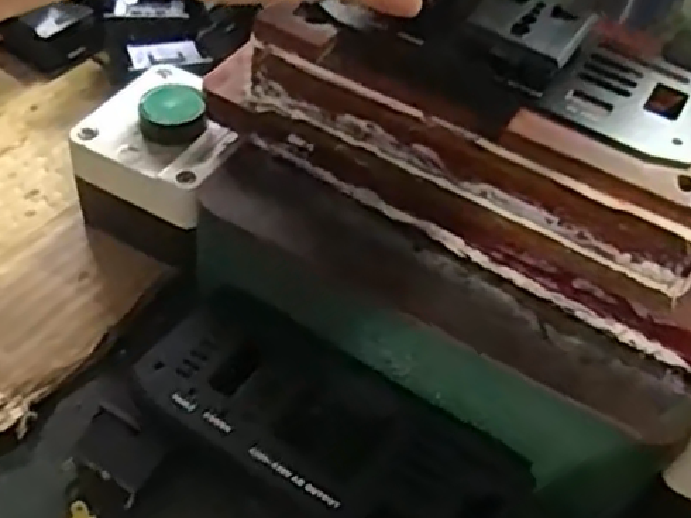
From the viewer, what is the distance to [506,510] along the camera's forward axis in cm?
32.2

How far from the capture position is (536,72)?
308mm

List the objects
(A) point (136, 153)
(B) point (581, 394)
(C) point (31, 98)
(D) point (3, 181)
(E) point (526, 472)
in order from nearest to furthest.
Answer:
(B) point (581, 394)
(E) point (526, 472)
(A) point (136, 153)
(D) point (3, 181)
(C) point (31, 98)

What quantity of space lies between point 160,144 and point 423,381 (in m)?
0.146

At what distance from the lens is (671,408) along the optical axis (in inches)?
11.58

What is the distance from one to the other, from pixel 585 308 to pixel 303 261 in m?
0.101

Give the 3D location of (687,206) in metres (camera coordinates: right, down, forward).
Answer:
(0.109, -0.017, 0.281)

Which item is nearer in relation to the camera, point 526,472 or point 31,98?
point 526,472

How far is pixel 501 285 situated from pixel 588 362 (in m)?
0.042

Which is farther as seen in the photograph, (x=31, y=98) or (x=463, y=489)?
(x=31, y=98)

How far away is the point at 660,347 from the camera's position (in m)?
0.301

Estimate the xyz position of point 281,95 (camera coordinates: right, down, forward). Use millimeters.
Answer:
(-25, -64, 337)

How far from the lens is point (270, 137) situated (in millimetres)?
344

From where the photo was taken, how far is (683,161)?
0.966ft

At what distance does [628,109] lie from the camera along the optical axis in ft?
1.014

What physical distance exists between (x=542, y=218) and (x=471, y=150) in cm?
3.5

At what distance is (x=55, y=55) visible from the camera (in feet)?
1.515

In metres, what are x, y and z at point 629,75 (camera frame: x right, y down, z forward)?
(0.105, -0.068, 0.322)

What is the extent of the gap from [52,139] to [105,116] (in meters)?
0.066

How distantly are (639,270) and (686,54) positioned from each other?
0.290 feet

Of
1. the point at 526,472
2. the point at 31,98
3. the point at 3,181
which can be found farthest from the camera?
the point at 31,98

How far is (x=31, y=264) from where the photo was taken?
0.376 m
